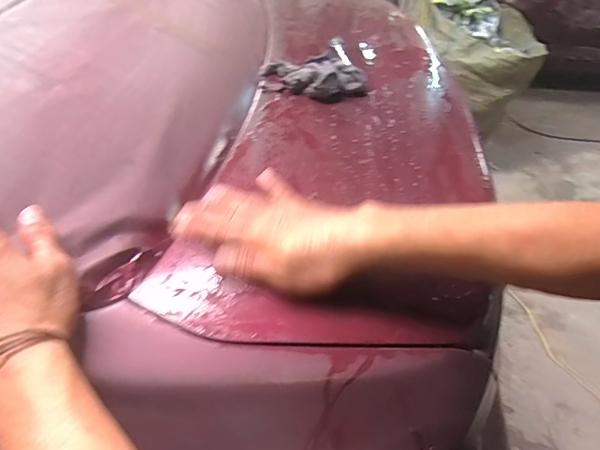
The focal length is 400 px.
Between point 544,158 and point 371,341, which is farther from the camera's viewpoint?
point 544,158

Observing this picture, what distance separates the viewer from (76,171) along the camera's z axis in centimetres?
40.3

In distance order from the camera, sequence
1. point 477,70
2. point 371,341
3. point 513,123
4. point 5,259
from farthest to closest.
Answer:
point 513,123
point 477,70
point 371,341
point 5,259

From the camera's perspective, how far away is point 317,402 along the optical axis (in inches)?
13.18

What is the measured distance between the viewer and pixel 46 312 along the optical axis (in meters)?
0.284

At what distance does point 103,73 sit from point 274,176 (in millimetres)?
244

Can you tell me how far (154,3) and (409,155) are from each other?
469 millimetres

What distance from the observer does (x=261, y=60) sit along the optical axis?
707mm

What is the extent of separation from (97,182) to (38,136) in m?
0.073

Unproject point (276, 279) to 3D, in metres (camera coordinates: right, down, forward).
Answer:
(-0.021, 0.049, 0.361)

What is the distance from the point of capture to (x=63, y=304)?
299 millimetres

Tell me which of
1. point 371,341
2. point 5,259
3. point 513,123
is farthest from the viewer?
point 513,123

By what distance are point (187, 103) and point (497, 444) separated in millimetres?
657

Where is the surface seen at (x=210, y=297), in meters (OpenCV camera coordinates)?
(-0.083, 0.067, 0.370)

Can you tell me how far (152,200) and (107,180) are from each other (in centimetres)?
4.7

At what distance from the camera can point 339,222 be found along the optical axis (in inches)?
14.40

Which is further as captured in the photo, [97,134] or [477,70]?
[477,70]

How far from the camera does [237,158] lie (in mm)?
509

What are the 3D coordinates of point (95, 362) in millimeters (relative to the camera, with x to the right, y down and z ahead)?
(-163, 110, 320)

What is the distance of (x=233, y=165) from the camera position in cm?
49.9

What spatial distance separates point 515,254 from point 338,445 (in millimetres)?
215

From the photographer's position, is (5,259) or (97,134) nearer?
(5,259)

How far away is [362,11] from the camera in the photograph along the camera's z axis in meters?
0.972
